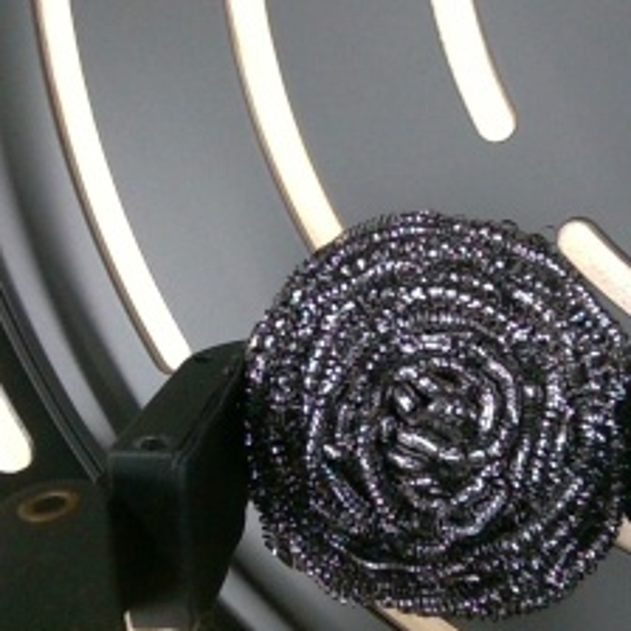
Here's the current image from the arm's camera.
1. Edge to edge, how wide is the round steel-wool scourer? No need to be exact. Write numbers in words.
five centimetres
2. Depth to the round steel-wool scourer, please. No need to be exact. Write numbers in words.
seven centimetres
